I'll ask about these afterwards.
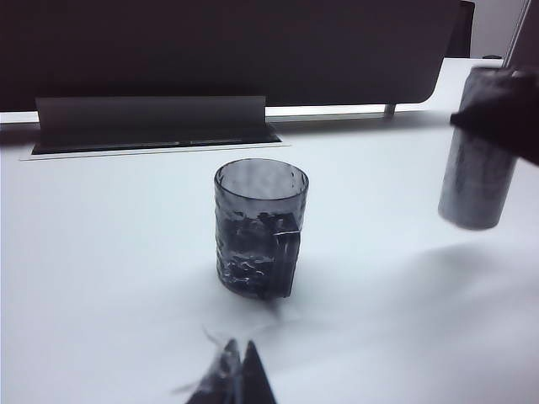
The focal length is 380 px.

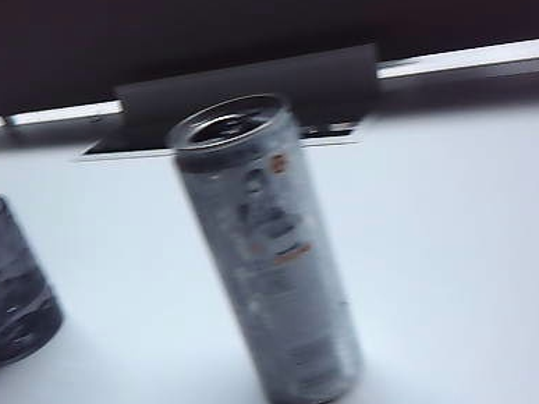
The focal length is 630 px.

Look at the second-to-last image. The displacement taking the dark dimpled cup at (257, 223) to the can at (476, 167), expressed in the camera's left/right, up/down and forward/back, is 192mm right, 47mm up and 54mm forward.
